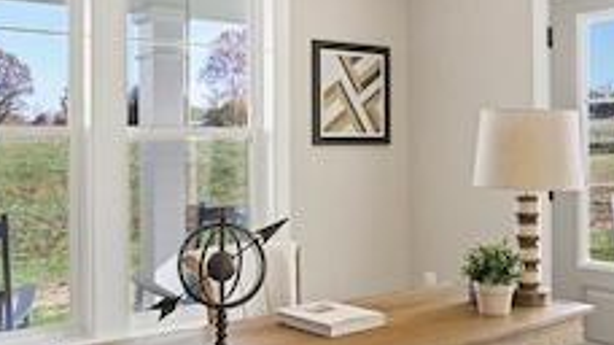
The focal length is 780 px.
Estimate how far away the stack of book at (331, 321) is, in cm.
225.0
